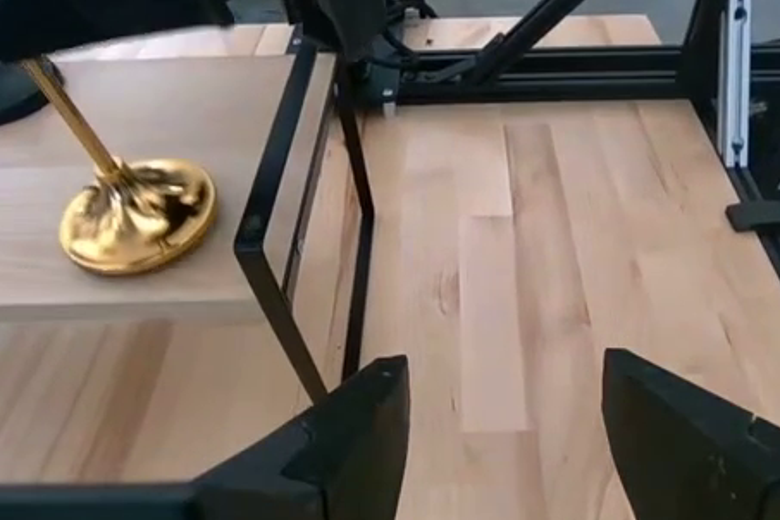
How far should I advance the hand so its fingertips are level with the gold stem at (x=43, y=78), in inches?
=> 5.1 inches.
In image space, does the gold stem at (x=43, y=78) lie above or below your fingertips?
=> Above.
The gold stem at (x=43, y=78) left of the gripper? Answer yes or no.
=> Yes.
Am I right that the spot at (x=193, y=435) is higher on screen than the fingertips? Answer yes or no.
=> No.
